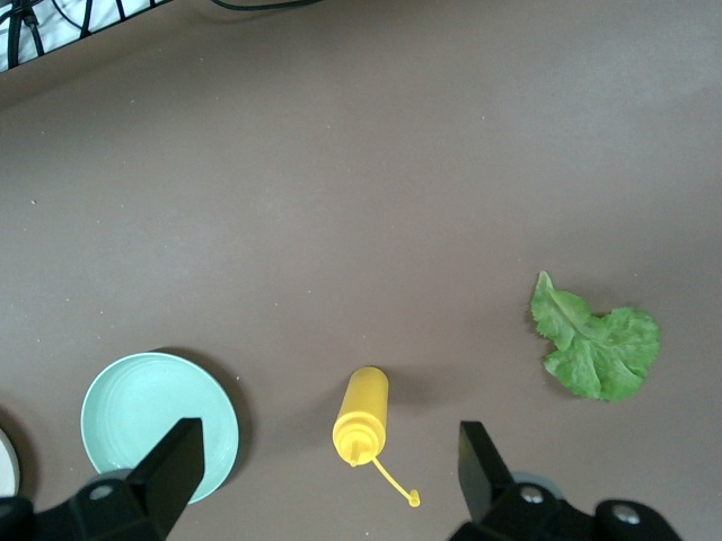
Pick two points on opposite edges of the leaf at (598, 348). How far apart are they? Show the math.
Real span: about 13.5 cm
Opposite edges: (537, 323), (648, 368)
Span in the image = sqrt((648 - 537)^2 + (368 - 323)^2) = 120 px
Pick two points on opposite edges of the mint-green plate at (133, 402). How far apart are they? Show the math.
Real span: about 19.7 cm
Opposite edges: (86, 397), (237, 447)
Span in the image = sqrt((237 - 86)^2 + (447 - 397)^2) = 159 px
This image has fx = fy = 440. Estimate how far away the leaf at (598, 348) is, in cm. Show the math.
Depth = focal length * real span / span in the image = 440 * 13.5 / 120 = 49.5 cm
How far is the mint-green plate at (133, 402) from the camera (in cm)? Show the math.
Depth = focal length * real span / span in the image = 440 * 19.7 / 159 = 54.5 cm
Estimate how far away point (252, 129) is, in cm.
50.0
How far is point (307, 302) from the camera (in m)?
0.518
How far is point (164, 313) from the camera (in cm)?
53.5
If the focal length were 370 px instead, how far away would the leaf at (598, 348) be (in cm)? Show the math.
Depth = focal length * real span / span in the image = 370 * 13.5 / 120 = 41.6 cm
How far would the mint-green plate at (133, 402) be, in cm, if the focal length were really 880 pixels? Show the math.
Depth = focal length * real span / span in the image = 880 * 19.7 / 159 = 109.0 cm
